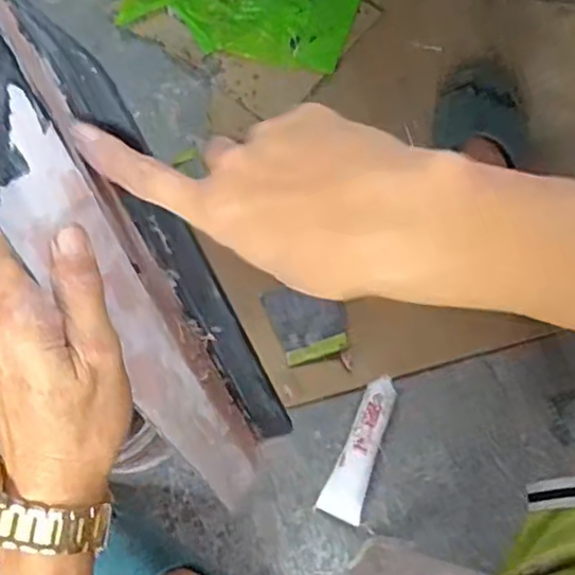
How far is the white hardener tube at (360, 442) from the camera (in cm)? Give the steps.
Edge pixels: (391, 380), (332, 517)
Physical size ≈ 17.5 cm
Size in the image = √((391 − 332)² + (517 − 380)²) = 149 px
Focal length ≈ 640 px
Distance = focal length × physical size / size in the image = 640 × 17.5 / 149 = 75.2 cm
